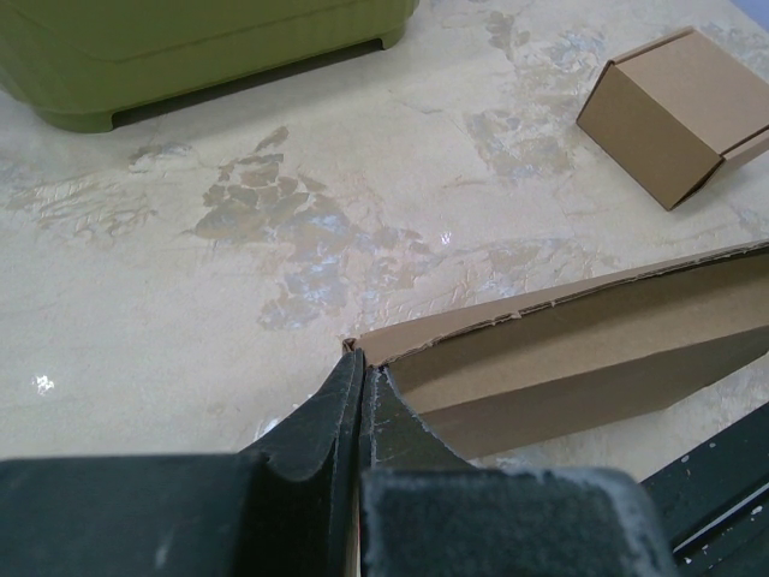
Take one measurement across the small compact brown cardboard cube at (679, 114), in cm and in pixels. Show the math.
Actual size ≈ 11.7 cm
Edges: (627, 170), (733, 58)
Apparent size = √((733 - 627)² + (170 - 58)²) = 154 px
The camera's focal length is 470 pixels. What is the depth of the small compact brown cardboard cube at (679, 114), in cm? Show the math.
Distance from the camera = focal length · actual size / apparent size = 470 · 11.7 / 154 = 35.7 cm
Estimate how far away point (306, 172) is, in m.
0.35
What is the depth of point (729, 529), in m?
0.26
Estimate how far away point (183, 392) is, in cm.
27.1
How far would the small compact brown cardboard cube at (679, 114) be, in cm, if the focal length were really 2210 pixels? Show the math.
Distance from the camera = focal length · actual size / apparent size = 2210 · 11.7 / 154 = 167.9 cm
